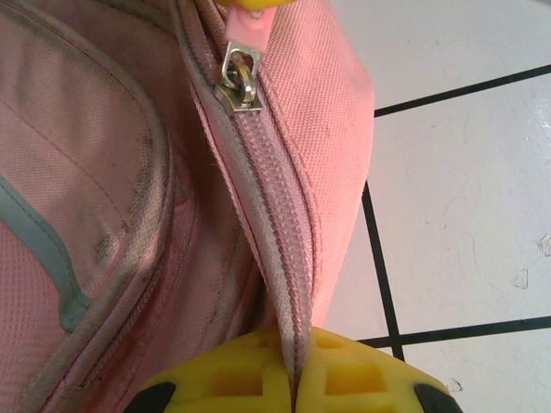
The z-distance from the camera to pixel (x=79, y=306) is 4.0in.
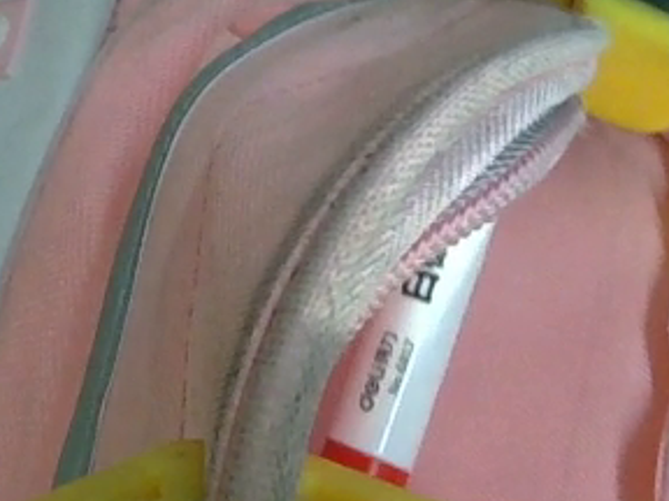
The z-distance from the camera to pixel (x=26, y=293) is 8.0in.
